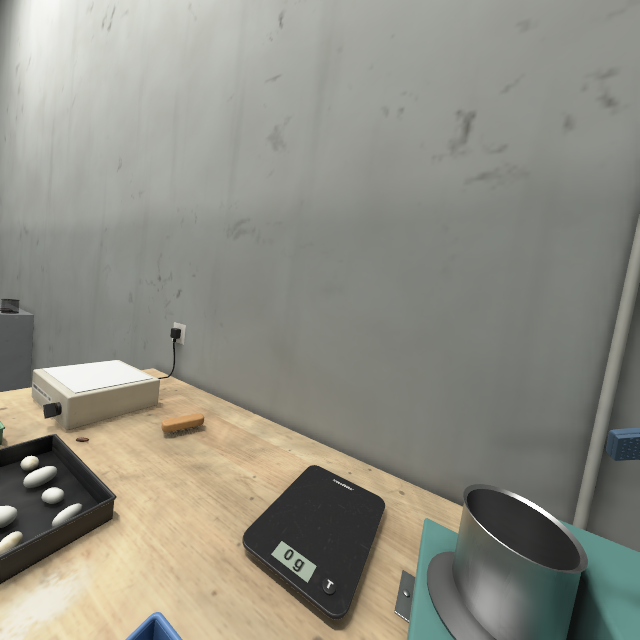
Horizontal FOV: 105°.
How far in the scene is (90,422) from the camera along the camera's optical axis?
594mm

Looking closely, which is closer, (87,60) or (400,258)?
(400,258)

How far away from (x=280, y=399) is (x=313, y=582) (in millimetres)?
443

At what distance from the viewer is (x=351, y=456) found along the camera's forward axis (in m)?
0.622

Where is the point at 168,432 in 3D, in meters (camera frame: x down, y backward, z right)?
(0.284, -0.614, -0.382)

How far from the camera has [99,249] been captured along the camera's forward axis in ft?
4.303

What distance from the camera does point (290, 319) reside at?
0.715 m

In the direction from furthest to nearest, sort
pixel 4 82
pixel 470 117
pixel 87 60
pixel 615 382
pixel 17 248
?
pixel 4 82
pixel 17 248
pixel 87 60
pixel 470 117
pixel 615 382

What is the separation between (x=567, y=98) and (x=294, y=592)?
2.930 feet

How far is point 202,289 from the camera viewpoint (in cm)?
90.5

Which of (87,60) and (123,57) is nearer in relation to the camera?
(123,57)

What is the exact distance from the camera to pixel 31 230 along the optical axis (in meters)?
1.865

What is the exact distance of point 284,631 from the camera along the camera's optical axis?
276 millimetres

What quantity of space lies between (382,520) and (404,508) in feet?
0.205

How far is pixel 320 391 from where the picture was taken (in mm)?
666

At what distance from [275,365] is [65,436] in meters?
0.493

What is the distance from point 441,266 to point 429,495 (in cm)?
49.2

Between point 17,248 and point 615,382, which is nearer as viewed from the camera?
point 615,382

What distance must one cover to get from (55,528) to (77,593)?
0.277ft

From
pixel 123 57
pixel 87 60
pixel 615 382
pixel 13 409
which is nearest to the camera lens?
pixel 615 382

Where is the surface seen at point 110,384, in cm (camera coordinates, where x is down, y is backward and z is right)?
(17.0, -64.0, -55.1)

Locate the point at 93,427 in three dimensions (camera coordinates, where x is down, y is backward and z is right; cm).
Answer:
(26.2, -59.2, -55.2)

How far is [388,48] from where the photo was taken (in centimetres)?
58.5
